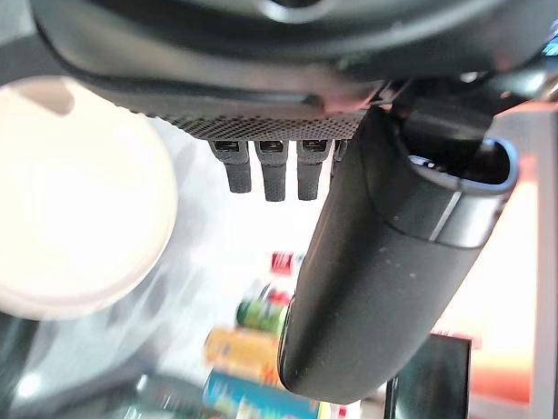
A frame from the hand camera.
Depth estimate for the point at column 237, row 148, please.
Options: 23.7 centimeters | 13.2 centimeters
13.2 centimeters

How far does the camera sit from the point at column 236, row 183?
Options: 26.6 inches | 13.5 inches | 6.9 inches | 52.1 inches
6.9 inches

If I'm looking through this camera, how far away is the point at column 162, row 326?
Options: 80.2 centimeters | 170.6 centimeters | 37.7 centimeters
37.7 centimeters

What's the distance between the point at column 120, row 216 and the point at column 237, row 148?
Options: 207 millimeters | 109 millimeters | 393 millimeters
207 millimeters

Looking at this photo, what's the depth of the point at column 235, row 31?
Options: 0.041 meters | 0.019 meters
0.041 meters

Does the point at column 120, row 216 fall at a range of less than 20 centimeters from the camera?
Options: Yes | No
No

